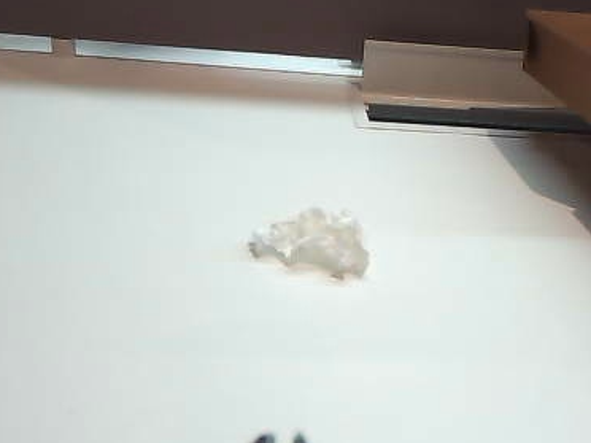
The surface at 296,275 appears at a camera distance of 44.5 centimeters.
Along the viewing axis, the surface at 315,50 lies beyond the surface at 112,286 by 34.7 centimeters.
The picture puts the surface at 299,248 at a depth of 45.7 centimeters.
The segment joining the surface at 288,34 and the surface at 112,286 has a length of 42.3 centimeters.
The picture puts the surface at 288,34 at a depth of 76.3 centimeters.
